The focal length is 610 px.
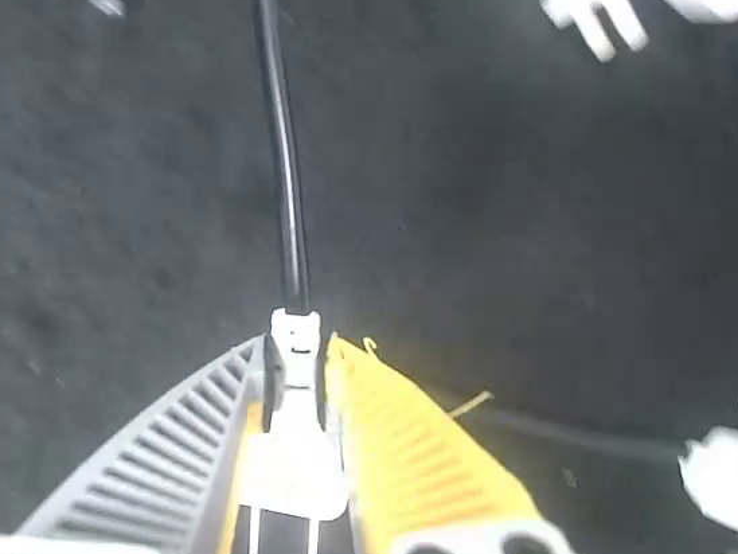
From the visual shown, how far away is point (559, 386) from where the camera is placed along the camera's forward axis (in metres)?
0.230

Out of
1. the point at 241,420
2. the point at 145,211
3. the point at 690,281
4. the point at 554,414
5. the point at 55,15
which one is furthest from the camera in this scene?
the point at 554,414

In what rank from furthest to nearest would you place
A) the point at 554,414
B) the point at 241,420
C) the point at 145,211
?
the point at 554,414 → the point at 145,211 → the point at 241,420

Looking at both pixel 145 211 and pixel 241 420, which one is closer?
pixel 241 420

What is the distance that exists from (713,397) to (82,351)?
0.757ft

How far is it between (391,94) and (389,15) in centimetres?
2.1

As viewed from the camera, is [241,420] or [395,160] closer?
[241,420]

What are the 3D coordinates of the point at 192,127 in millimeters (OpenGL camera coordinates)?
(-52, 44, -178)

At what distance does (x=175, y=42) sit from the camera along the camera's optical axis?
0.551 feet

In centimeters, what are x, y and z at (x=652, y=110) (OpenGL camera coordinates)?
(8.4, 5.0, -18.6)

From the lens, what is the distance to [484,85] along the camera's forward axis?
0.179 m

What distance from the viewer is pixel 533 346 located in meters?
0.221

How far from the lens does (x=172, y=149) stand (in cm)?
18.1

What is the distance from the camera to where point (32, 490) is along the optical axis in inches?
9.41

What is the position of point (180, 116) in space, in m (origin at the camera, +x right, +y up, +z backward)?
(-0.055, 0.047, -0.177)

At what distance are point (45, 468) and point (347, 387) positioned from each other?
0.562 feet

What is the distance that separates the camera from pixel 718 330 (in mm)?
224

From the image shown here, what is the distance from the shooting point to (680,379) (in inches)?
9.15

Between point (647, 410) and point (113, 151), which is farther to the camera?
point (647, 410)

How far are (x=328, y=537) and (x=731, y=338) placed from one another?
0.172 m

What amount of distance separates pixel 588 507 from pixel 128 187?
0.216m

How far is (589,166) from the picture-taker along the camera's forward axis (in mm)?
192

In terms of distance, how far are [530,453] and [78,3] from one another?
0.217m
